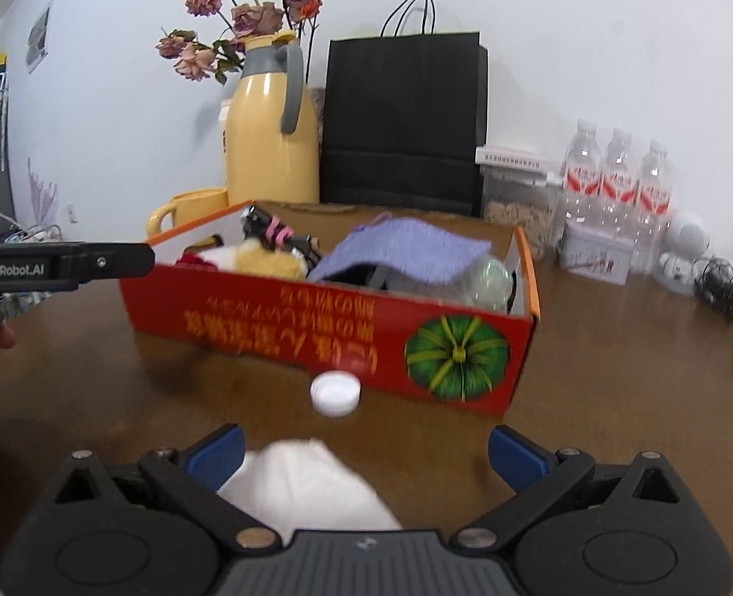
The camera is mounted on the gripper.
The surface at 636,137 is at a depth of 46.0 cm.
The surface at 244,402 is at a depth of 22.2 cm.
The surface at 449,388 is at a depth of 21.4 cm.
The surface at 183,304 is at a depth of 26.0 cm.
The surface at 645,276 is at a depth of 49.9 cm.
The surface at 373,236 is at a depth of 30.5 cm.
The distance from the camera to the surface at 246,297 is 23.5 cm.
